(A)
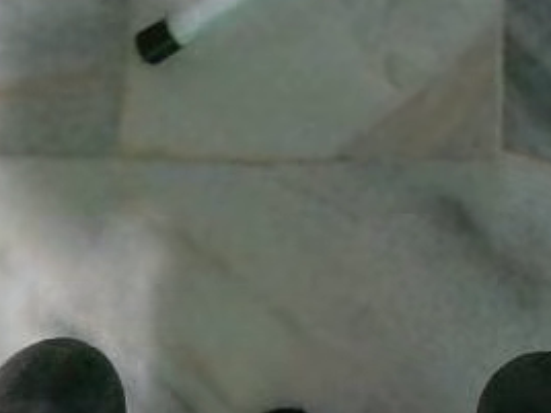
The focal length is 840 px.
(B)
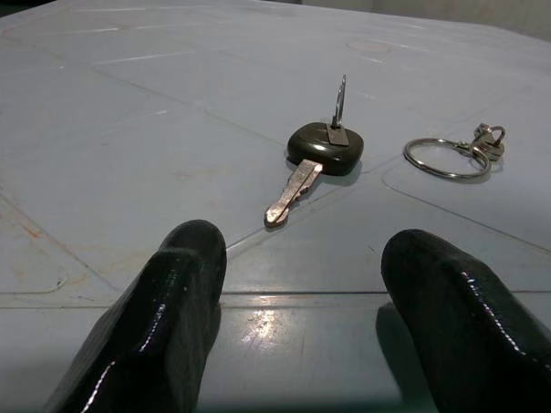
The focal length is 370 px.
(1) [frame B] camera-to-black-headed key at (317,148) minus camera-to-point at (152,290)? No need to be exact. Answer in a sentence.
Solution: From the camera, the black-headed key at (317,148) is more distant than the point at (152,290) by 12 cm.
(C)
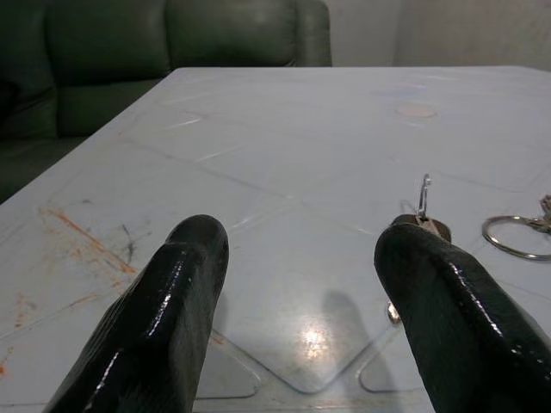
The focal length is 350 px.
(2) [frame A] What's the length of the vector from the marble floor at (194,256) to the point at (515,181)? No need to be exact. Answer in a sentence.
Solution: The straight-line distance between the marble floor at (194,256) and the point at (515,181) is 26 cm.
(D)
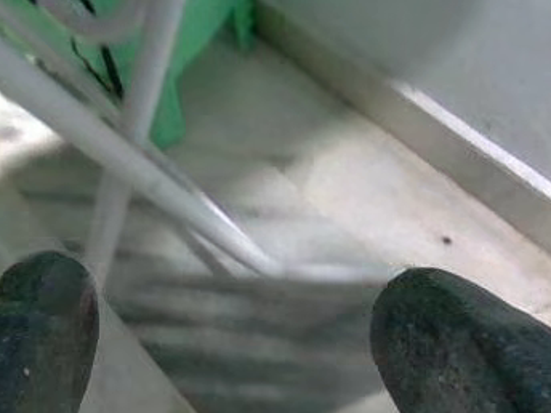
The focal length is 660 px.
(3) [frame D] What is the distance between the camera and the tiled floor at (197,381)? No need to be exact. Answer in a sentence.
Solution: From where the picture was taken, the tiled floor at (197,381) is about 78 cm away.
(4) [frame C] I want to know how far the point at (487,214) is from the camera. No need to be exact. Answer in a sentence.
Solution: The camera is separated from the point at (487,214) by 26 cm.
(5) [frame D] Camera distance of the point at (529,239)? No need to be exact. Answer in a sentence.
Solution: The point at (529,239) is at a depth of 92 cm.
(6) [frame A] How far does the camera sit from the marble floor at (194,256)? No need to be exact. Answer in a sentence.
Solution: The camera is separated from the marble floor at (194,256) by 65 cm.
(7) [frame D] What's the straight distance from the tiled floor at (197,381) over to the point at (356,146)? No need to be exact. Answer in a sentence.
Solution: The point at (356,146) lies at a distance from the tiled floor at (197,381) of about 44 cm.
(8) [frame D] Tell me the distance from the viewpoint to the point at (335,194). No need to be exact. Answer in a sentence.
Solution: The z-distance from the camera to the point at (335,194) is 96 cm.
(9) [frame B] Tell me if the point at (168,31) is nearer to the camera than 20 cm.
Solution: no
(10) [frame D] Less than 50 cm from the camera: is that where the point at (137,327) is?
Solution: no
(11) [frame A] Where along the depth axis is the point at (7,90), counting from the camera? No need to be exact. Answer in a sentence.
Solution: By my estimate, the point at (7,90) is 66 cm from the camera.
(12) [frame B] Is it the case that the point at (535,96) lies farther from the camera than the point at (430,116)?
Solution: yes
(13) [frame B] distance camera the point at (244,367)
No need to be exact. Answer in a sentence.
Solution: The distance between the lens and the point at (244,367) is 10 cm.
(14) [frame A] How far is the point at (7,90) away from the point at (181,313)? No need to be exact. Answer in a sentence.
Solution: In the real scene, the point at (7,90) and the point at (181,313) are separated by 22 cm, point to point.
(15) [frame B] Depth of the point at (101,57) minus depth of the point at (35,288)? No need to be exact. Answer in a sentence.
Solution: The distance from the camera to the point at (101,57) exceeds that to the point at (35,288) by 21 cm.
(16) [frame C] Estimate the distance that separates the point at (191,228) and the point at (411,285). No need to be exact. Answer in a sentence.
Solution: The vector from the point at (191,228) to the point at (411,285) has a length of 6 cm.
